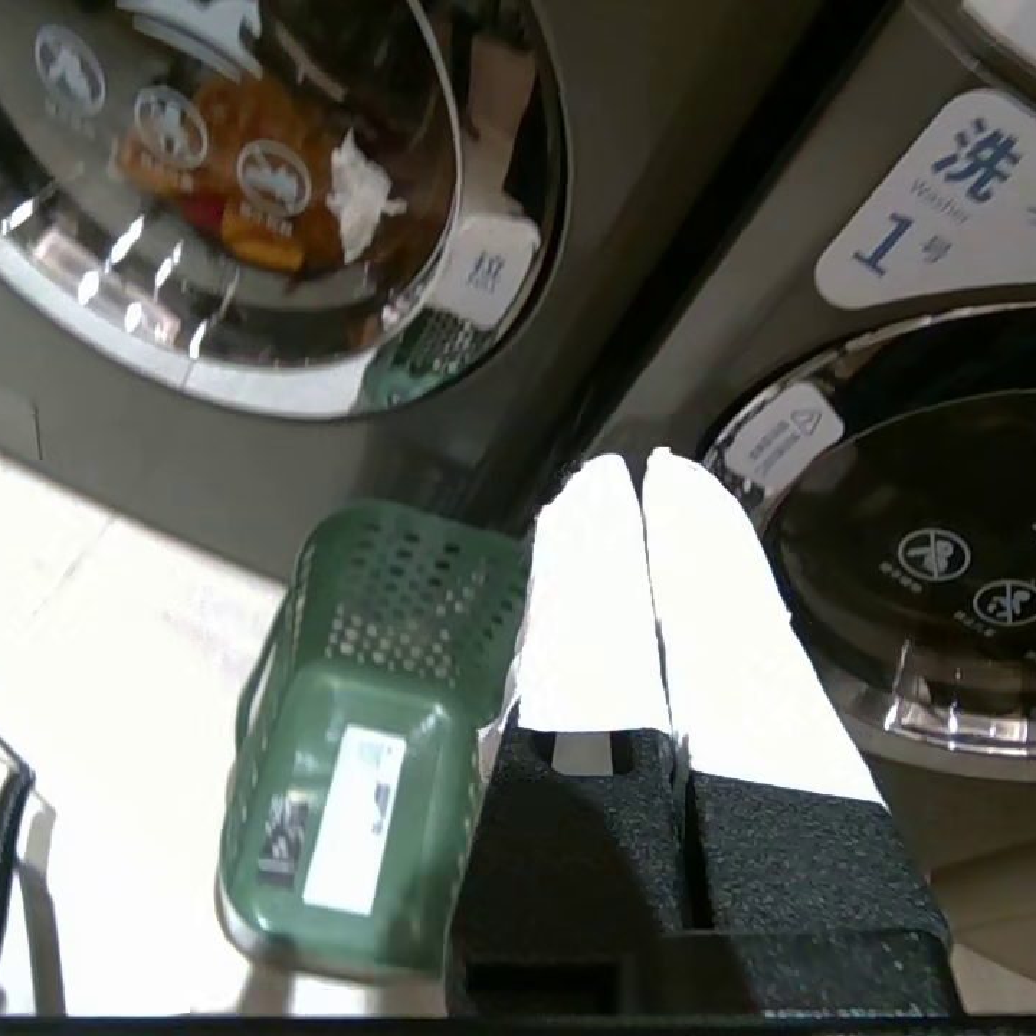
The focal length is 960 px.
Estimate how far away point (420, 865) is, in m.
1.008
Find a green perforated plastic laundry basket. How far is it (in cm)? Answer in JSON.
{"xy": [369, 707], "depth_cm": 108.1}
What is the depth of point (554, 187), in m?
0.616
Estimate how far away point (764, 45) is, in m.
0.526
